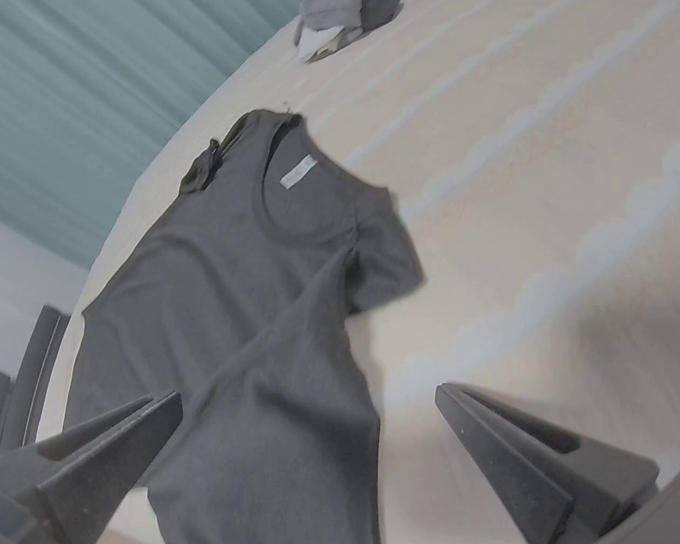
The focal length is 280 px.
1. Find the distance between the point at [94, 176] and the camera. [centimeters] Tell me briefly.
Seen from the camera, the point at [94, 176] lies at a depth of 134.2 cm.
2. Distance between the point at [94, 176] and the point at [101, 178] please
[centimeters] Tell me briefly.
The 3D distance between the point at [94, 176] and the point at [101, 178] comes to 5.7 cm.
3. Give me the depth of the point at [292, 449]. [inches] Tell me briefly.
The point at [292, 449] is at a depth of 4.4 in.
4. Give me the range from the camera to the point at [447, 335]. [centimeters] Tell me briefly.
Relative to the camera, the point at [447, 335] sits at a depth of 10.6 cm.
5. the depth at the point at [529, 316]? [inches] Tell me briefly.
The point at [529, 316] is at a depth of 3.6 in.
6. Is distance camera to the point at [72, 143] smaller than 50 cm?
no
